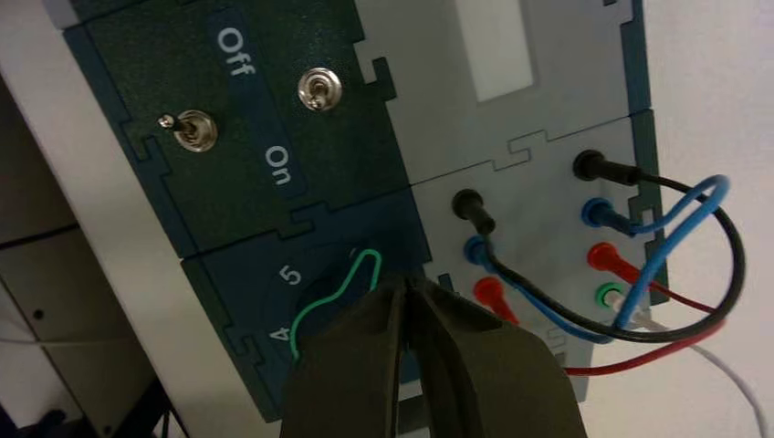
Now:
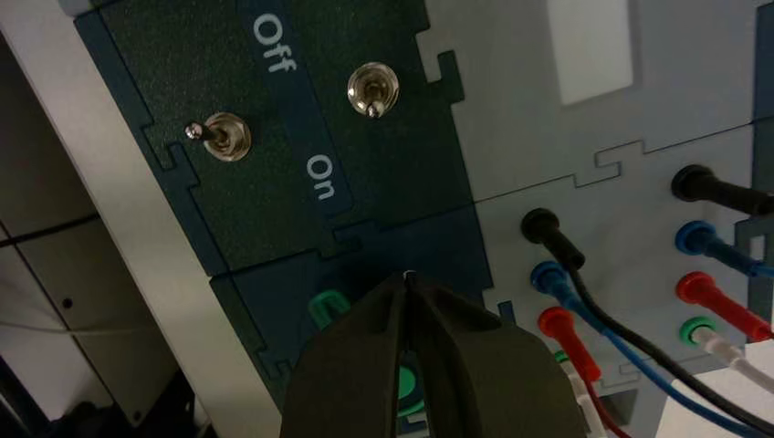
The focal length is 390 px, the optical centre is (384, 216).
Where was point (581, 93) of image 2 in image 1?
[492, 91]
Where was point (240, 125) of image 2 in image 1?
[207, 120]
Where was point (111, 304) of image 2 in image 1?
[84, 315]
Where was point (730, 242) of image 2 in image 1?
[625, 215]
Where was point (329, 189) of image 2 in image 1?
[286, 175]
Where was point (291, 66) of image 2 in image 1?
[250, 70]
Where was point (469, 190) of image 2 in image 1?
[405, 174]
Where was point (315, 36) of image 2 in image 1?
[270, 45]
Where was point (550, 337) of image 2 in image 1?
[485, 304]
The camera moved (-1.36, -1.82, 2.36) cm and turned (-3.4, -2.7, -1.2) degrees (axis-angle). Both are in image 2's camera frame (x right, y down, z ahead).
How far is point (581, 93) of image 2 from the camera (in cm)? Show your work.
In image 1: (492, 91)
Lens distortion: small
Without the rotation = (492, 91) rotated by (3.4, 2.7, 1.2) degrees = (518, 65)
Disparity in x = 518 - 581 = -63 px
Pixels from centre = 518 - 384 = 134 px
Depth = (focal length * move right - pixels from centre * move ahead) / disparity = (390 * (-1.36) - 134 * 2.36) / (-63) = (-530.4 - 316.24) / (-63) = -846.64 / (-63) = 13.4 cm
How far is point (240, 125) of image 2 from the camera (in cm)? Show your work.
In image 1: (207, 120)
Lens distortion: small
Without the rotation = (207, 120) rotated by (3.4, 2.7, 1.2) degrees = (228, 94)
Disparity in y = 94 - 125 = -31 px
Pixels from centre = 94 - 216 = -122 px
Depth = (focal length * move down - pixels from centre * move ahead) / disparity = (390 * (-1.82) - (-122) * 2.36) / (-31) = (-709.8 - (-287.92)) / (-31) = -421.88 / (-31) = 13.6 cm
